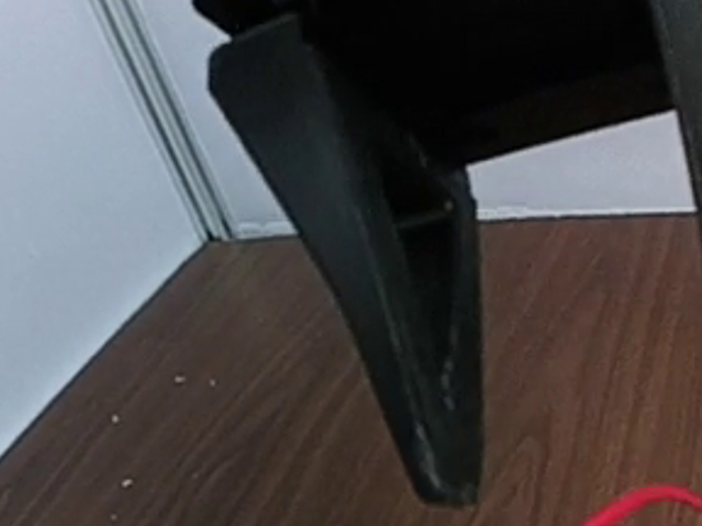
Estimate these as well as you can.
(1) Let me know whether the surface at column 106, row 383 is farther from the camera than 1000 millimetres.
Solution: No
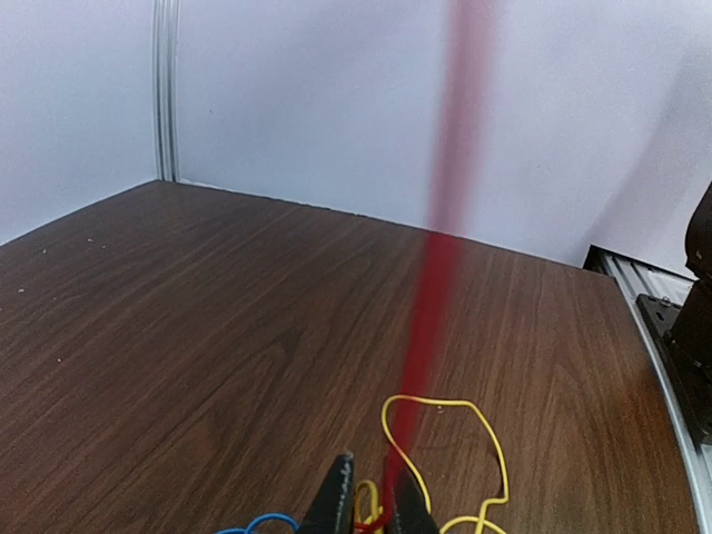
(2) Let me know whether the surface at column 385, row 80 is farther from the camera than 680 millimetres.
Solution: No
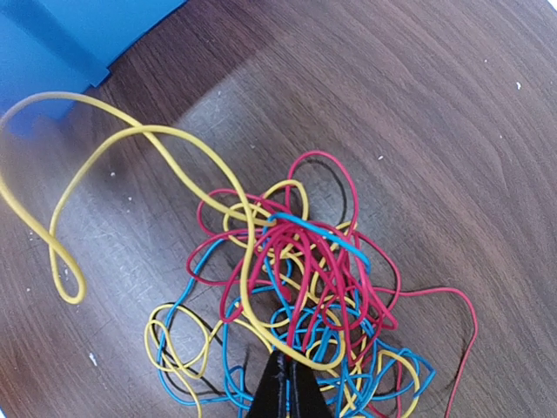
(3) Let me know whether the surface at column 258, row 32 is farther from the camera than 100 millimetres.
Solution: Yes
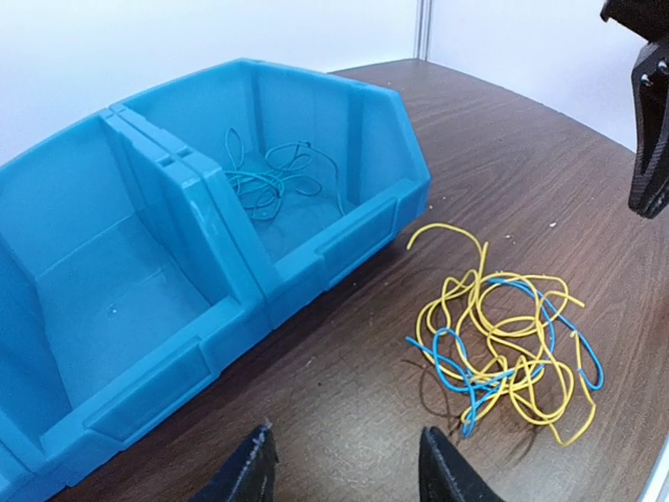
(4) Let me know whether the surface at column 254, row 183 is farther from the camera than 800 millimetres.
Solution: No
